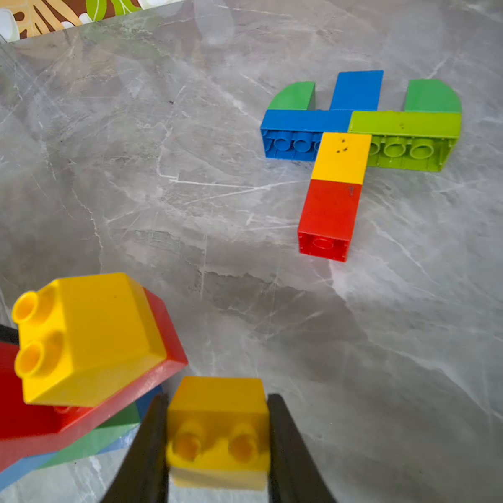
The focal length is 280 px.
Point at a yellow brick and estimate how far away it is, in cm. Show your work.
Position in the image: (91, 341)
Edges: (65, 278), (102, 401)
Apparent span = sqrt((102 - 65)^2 + (401 - 278)^2) = 128 px
True span: about 3.9 cm
Distance from the camera = focal length * true span / apparent span = 280 * 3.9 / 128 = 8.5 cm
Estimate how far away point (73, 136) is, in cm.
35.0
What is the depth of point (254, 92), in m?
0.287
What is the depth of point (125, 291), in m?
0.094
